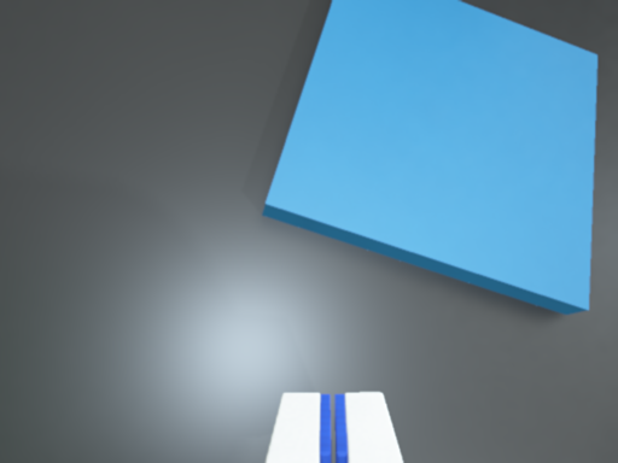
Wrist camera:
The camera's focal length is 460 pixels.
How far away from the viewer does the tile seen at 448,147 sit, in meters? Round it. 0.14
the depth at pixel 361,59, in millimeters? 147
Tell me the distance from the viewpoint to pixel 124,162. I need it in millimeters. 130
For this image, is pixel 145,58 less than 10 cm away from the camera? nope
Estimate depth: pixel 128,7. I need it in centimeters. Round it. 15
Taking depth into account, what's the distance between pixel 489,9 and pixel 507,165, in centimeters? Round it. 7
